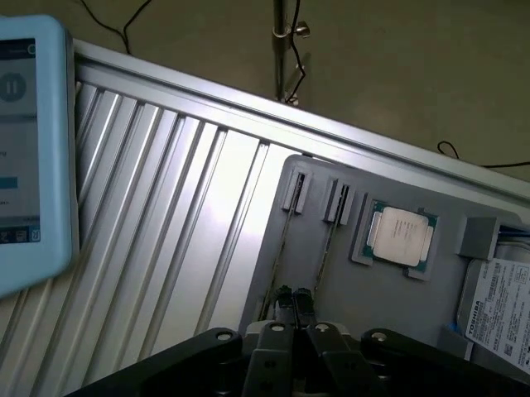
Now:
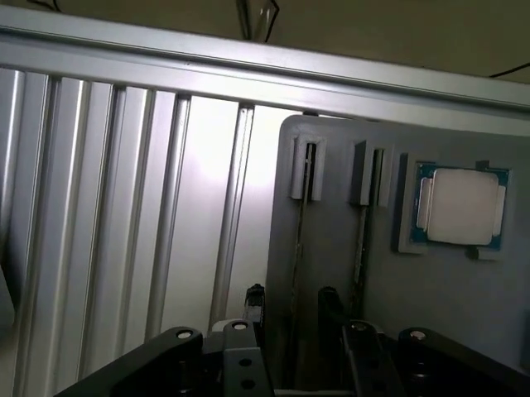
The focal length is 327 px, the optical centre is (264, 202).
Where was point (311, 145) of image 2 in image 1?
[301, 175]
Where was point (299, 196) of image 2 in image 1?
[287, 208]
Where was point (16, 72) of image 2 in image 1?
[116, 95]
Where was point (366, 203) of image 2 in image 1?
[332, 219]
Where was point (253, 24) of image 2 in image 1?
[286, 76]
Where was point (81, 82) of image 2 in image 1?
[157, 108]
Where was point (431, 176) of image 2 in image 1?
[381, 211]
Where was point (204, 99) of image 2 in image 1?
[236, 133]
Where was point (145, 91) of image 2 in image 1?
[198, 121]
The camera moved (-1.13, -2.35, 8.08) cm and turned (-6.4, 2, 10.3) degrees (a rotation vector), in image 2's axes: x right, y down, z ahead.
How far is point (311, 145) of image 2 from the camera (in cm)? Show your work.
Match in image 1: (301, 175)
Lens distortion: small
With the camera's turn undone = (301, 175) rotated by (6.4, -2, -10.3) degrees = (281, 133)
Shift in x = 281 - 311 = -30 px
Pixels from centre = 281 - 264 = 17 px
Depth = (focal length * move right - pixels from centre * move ahead) / shift = (327 * (-1.13) - 17 * 8.08) / (-30) = (-369.51 - 137.36) / (-30) = -506.87 / (-30) = 16.9 cm
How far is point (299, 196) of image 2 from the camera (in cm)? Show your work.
Match in image 1: (287, 208)
Lens distortion: small
With the camera's turn undone = (287, 208) rotated by (6.4, -2, -10.3) degrees = (273, 168)
Shift in y = 168 - 196 = -28 px
Pixels from centre = 168 - 202 = -34 px
Depth = (focal length * move down - pixels from centre * move ahead) / shift = (327 * (-2.35) - (-34) * 8.08) / (-28) = (-768.45 - (-274.72)) / (-28) = -493.73 / (-28) = 17.6 cm
